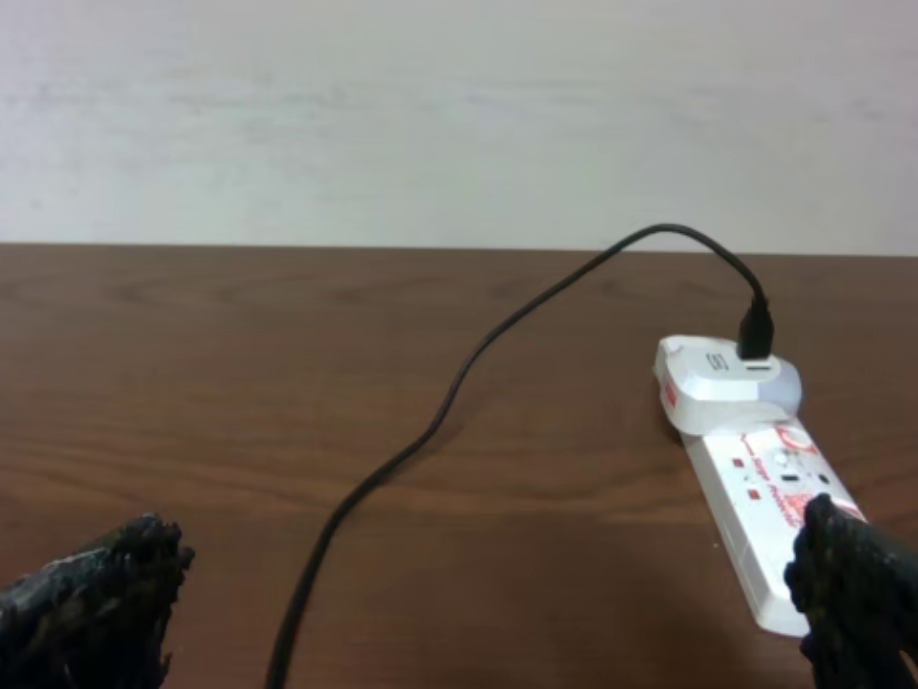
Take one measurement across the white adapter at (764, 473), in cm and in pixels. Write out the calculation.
Physical size ~ 6.3 cm
Edges: (705, 499), (818, 450)
Size in pixels = sqrt((818 - 705)**2 + (499 - 450)**2) = 123 px
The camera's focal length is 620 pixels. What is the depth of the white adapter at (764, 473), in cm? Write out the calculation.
Depth = focal length * physical size / size in pixels = 620 * 6.3 / 123 = 31.8 cm
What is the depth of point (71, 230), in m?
0.63
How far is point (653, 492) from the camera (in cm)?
33.1
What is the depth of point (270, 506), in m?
0.33
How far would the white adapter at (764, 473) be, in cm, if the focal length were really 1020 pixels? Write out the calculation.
Depth = focal length * physical size / size in pixels = 1020 * 6.3 / 123 = 52.2 cm
